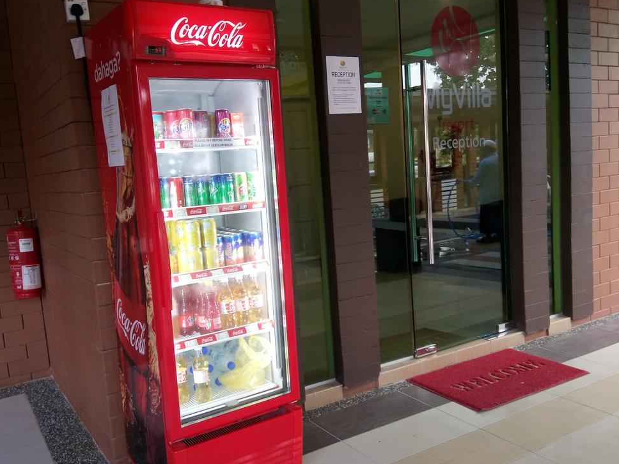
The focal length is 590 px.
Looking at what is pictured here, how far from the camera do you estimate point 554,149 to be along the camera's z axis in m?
4.95

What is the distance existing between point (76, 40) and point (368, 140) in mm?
1887

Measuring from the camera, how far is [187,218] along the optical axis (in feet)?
8.49

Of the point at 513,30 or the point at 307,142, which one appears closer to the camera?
the point at 307,142

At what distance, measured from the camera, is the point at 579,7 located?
4.84 metres

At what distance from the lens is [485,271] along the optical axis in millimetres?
4709

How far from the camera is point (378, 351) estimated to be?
154 inches

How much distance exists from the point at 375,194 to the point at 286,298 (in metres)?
1.47

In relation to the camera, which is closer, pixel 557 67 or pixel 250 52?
pixel 250 52

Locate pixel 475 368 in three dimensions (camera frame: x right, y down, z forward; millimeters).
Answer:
(1166, 960, 4190)

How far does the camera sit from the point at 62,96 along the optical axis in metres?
2.97

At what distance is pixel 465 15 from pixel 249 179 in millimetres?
2531

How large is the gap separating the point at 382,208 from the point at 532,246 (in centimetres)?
139

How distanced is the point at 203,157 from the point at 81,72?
0.70 m

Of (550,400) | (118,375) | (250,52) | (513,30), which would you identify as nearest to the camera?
(250,52)

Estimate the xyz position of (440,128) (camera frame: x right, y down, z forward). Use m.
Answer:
(0.94, -0.74, 4.29)

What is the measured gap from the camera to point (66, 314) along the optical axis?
3686mm

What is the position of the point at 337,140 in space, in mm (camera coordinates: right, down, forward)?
(170, -559, 3663)

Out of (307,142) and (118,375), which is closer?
(118,375)

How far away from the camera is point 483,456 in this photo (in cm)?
301

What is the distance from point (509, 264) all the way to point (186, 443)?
3.14 m

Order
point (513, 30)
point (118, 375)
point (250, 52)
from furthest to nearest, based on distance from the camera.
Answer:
point (513, 30) → point (118, 375) → point (250, 52)

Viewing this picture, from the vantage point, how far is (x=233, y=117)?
109 inches
